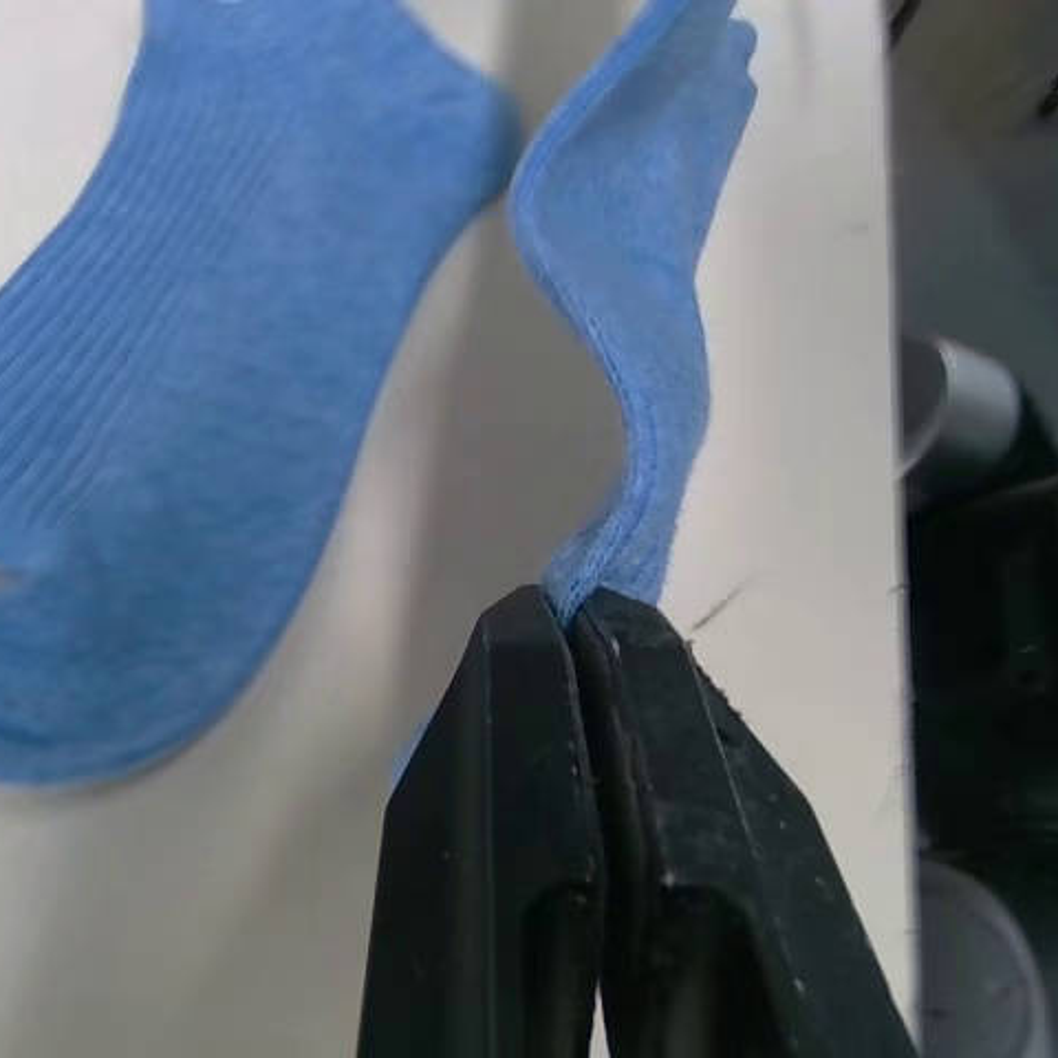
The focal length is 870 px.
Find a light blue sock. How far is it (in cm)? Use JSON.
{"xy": [56, 560], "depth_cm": 14.6}
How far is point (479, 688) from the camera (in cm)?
7.1
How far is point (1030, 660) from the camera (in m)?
0.30
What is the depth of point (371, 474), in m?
0.17
